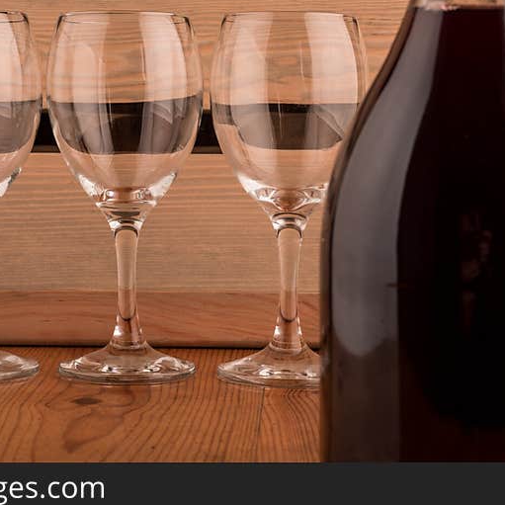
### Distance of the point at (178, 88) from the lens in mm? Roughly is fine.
Approx. 809 millimetres

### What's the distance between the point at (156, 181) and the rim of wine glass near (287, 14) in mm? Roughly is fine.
Approx. 97 millimetres

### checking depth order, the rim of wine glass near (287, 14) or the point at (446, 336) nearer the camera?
The point at (446, 336)

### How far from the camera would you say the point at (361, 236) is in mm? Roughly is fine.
Approx. 594 millimetres

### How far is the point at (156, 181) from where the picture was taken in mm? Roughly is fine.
Approx. 819 millimetres

